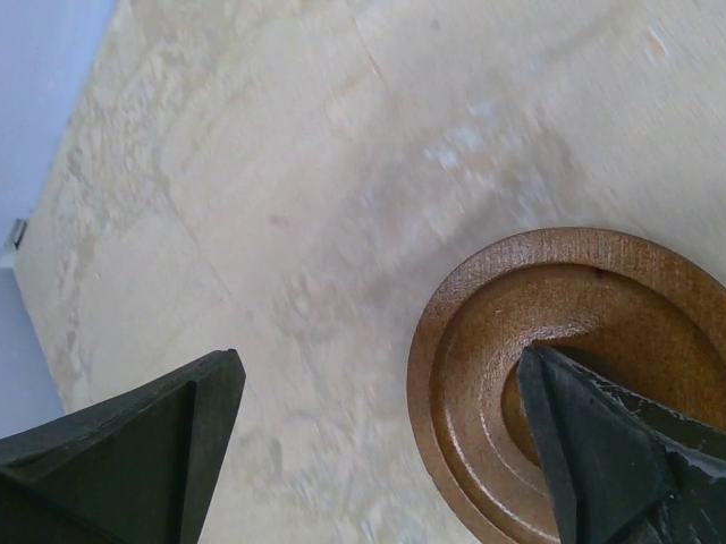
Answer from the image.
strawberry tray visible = false
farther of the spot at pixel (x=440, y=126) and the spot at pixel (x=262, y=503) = spot at pixel (x=262, y=503)
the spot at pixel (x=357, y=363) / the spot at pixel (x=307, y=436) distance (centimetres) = 4.9
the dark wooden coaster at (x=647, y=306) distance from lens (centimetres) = 12.2
